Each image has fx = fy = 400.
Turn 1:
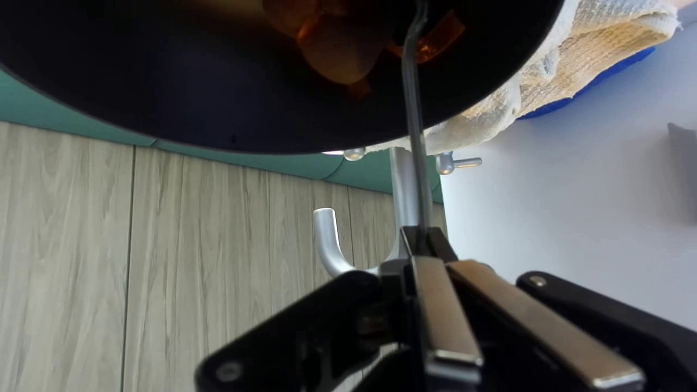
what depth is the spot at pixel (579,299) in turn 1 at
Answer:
114 millimetres
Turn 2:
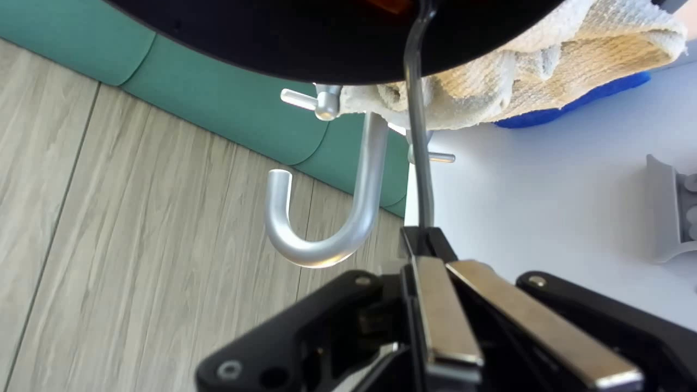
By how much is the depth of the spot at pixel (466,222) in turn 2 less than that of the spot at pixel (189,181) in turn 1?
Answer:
1051 millimetres
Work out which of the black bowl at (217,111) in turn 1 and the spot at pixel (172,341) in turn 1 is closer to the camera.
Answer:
the black bowl at (217,111) in turn 1
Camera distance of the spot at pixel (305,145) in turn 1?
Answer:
202 millimetres
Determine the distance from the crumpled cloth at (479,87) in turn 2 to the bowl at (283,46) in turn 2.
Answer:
119 millimetres
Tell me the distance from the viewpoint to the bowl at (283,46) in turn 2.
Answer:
176 millimetres
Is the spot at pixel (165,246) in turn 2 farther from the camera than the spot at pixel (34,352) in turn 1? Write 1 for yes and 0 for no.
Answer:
1
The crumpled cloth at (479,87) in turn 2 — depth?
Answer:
233 millimetres
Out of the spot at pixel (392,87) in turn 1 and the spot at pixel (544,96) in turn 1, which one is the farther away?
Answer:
the spot at pixel (544,96) in turn 1
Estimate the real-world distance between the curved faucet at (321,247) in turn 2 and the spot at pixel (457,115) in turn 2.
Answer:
131 millimetres
